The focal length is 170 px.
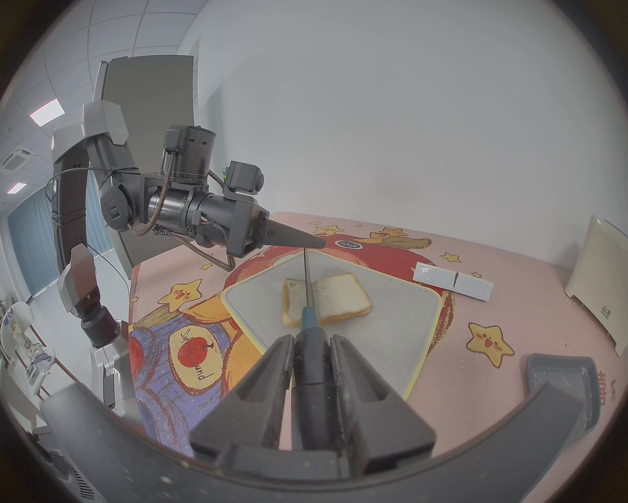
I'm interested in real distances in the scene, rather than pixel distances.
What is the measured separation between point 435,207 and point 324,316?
391 millimetres

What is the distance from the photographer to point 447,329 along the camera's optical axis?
0.144m

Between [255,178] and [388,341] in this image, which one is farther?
[255,178]

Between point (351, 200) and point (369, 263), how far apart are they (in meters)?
0.284

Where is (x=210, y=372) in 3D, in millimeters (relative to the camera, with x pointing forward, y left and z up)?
(125, 97, -116)

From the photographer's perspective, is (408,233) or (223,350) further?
(408,233)

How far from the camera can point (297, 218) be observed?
23.83 inches

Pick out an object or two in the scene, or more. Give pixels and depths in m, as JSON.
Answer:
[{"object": "bread", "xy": [337, 298], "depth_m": 0.195}, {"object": "knife", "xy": [307, 321], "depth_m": 0.095}]

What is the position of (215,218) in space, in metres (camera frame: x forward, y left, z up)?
(0.155, 0.098, 0.032)

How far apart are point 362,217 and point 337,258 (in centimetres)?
25.7

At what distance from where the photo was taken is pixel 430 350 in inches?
5.09

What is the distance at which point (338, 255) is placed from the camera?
32.4 centimetres

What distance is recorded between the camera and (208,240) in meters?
0.167

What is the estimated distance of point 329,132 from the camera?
1.537ft

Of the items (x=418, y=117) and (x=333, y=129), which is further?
(x=333, y=129)

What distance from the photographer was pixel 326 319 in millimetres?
170

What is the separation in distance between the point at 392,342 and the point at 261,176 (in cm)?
21.8

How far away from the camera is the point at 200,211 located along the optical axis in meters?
0.146
